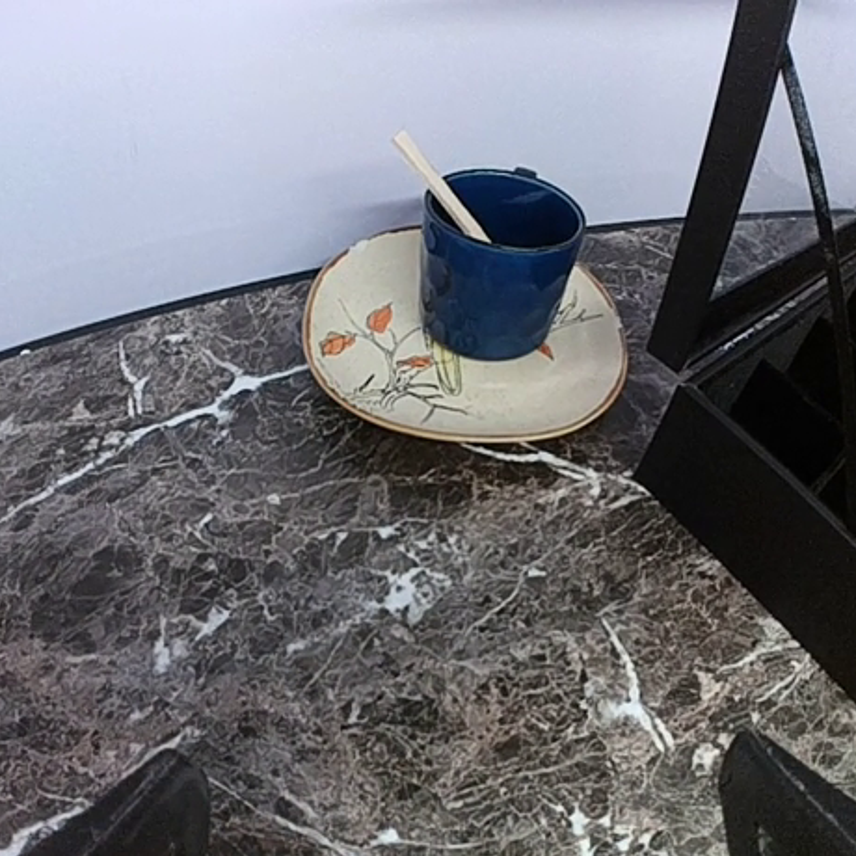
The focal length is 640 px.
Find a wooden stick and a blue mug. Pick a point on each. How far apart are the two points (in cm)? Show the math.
Wooden stick: at (402, 140), depth ~ 31.9 cm
Blue mug: at (490, 296), depth ~ 33.3 cm
Gap across the image ~ 9.8 cm
Depth gap = 33.3 - 31.9 = 1.4 cm
Distance = sqrt(gap across the image**2 + depth gap**2) = sqrt(9.8**2 + 1.4**2) = 9.9 cm
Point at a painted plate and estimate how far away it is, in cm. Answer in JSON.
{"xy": [374, 358], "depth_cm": 37.2}
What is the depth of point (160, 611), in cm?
27.4
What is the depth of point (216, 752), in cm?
23.8
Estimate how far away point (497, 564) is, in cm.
30.8
